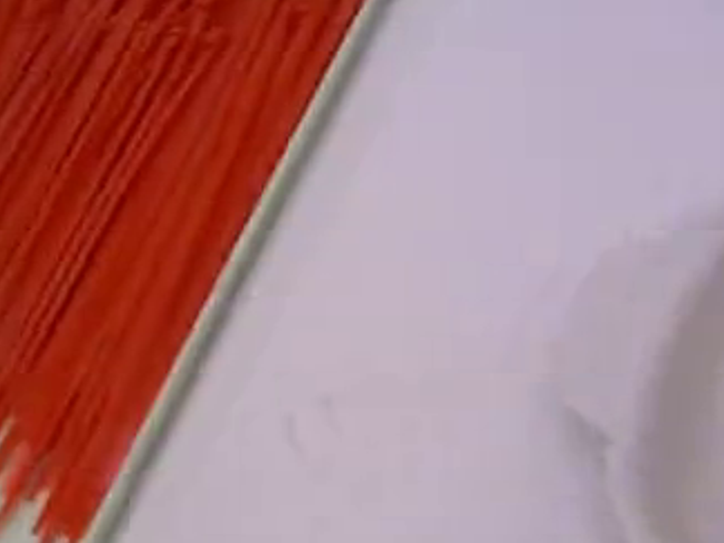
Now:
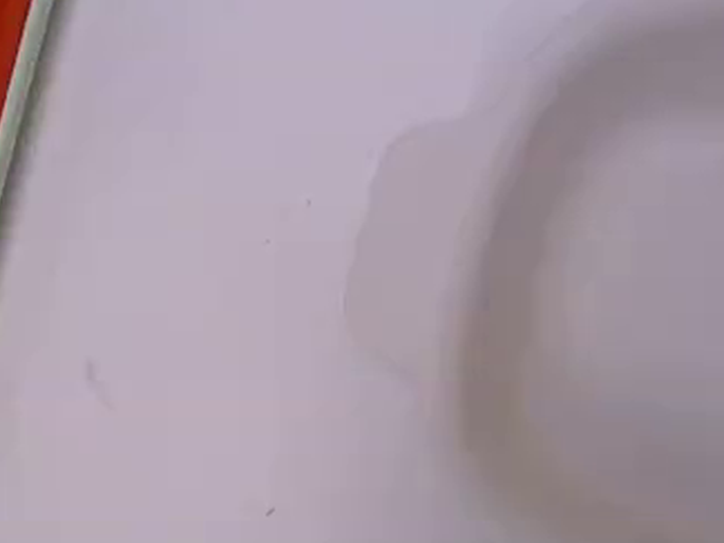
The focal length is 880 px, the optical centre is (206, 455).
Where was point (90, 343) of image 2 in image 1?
[294, 402]
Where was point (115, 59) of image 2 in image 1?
[356, 185]
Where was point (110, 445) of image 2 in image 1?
[296, 490]
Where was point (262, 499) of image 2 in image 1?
out of view
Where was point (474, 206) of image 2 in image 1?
[670, 317]
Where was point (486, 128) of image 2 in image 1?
[686, 259]
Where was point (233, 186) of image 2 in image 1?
[443, 294]
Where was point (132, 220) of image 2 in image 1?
[350, 309]
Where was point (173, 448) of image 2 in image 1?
[354, 499]
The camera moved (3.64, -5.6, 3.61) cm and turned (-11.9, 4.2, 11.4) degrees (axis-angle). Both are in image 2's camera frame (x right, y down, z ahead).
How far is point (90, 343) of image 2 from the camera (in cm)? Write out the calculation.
Match in image 1: (294, 402)
Lens distortion: small
Without the rotation = (294, 402) rotated by (11.9, -4.2, -11.4) degrees = (200, 205)
Disparity in y = 205 - 343 = -138 px
Pixels from centre = 205 - 455 = -250 px
Depth = (focal length * move down - pixels from centre * move ahead) / disparity = (880 * (-5.6) - (-250) * 3.61) / (-138) = (-4928 - (-902.5)) / (-138) = -4025.5 / (-138) = 29.2 cm
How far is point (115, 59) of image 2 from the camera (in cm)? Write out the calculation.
Match in image 1: (356, 185)
Lens distortion: small
Without the rotation = (356, 185) rotated by (11.9, -4.2, -11.4) degrees = (221, -49)
Disparity in y = -49 - 59 = -108 px
Pixels from centre = -49 - 455 = -504 px
Depth = (focal length * move down - pixels from centre * move ahead) / disparity = (880 * (-5.6) - (-504) * 3.61) / (-108) = (-4928 - (-1819.44)) / (-108) = -3108.56 / (-108) = 28.8 cm
